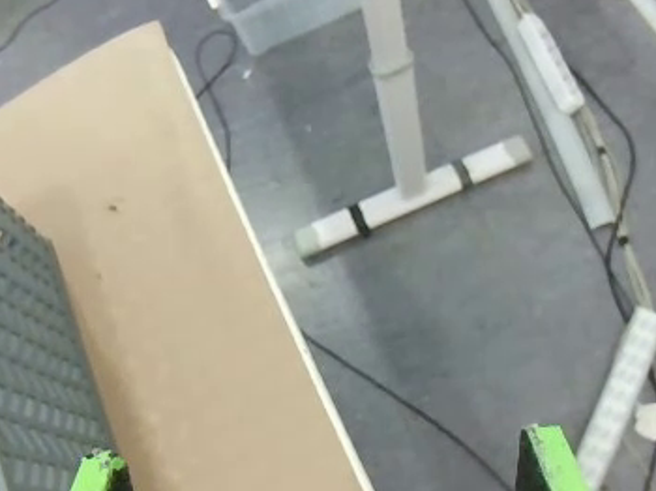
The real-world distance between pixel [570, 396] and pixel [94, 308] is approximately 101.0 centimeters.
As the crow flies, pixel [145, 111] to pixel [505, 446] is 96.2 centimeters.
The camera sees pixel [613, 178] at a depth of 132.2 centimeters.
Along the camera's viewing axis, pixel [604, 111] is 138.6 centimeters out.
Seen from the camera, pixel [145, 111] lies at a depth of 43.7 centimeters.
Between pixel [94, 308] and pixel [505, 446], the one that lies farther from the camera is pixel [505, 446].
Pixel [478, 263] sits 130.9 centimeters from the camera.
